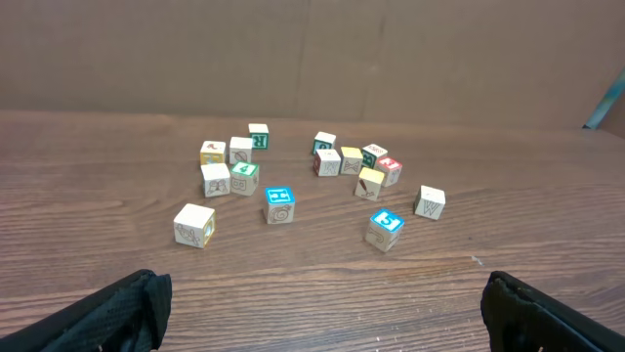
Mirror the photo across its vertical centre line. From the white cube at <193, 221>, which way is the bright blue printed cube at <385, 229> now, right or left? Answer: left
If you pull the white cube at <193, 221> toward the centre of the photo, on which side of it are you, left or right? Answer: right
